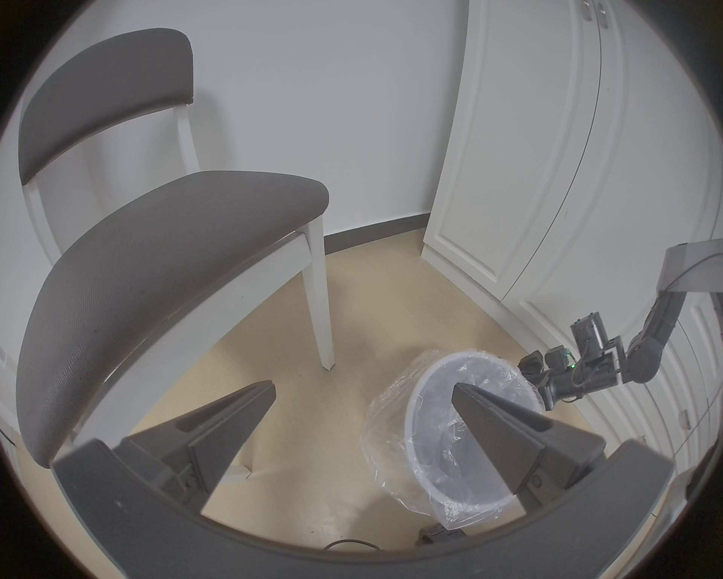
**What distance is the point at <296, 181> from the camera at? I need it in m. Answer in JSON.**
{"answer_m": 0.192}

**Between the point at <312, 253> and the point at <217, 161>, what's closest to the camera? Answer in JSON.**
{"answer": "point at <312, 253>"}

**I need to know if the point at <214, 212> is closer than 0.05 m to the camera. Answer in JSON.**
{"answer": false}

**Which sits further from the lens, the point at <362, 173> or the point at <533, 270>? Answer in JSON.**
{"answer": "point at <362, 173>"}

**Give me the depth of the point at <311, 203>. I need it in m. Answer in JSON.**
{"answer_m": 0.165}

